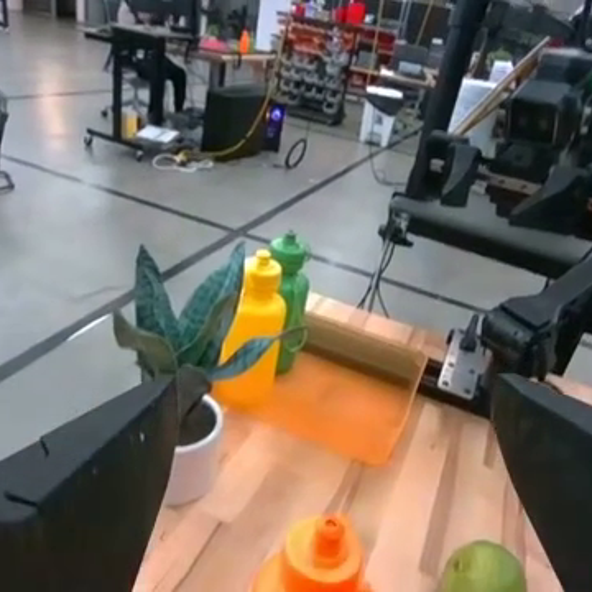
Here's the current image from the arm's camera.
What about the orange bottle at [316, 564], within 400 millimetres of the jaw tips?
yes
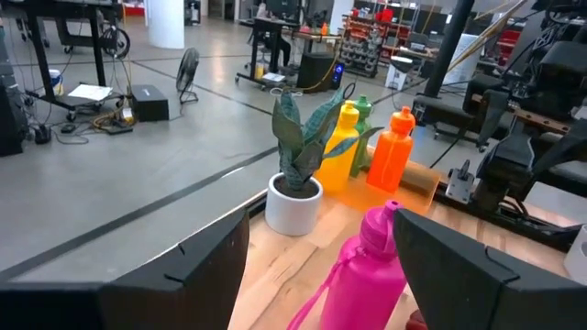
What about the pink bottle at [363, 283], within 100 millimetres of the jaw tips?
no
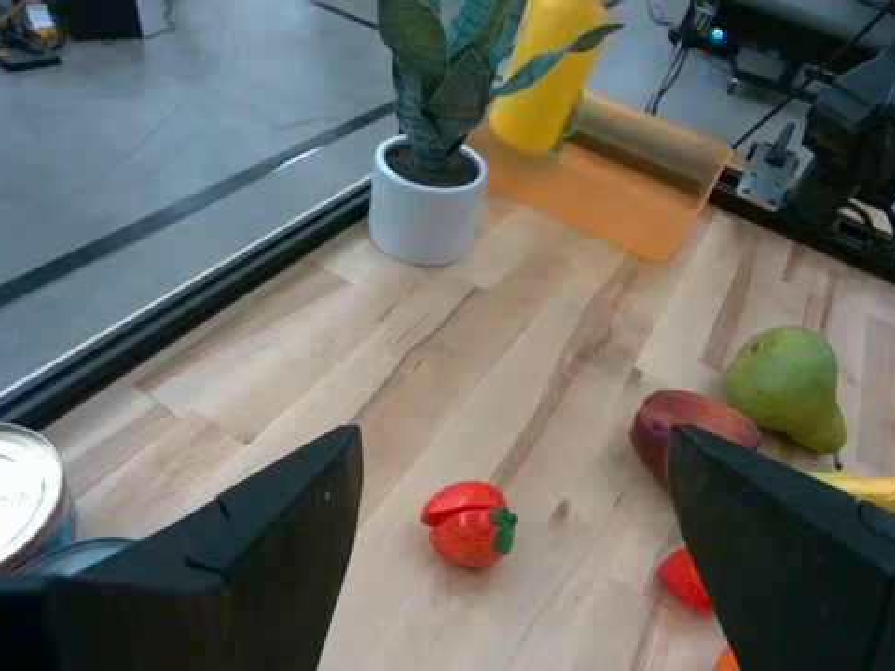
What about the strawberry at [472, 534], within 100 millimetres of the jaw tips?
no
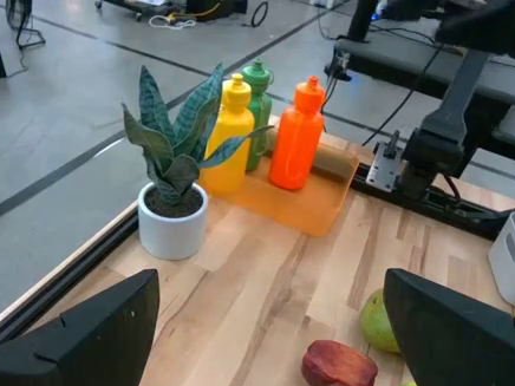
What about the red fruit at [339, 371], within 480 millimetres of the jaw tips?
yes
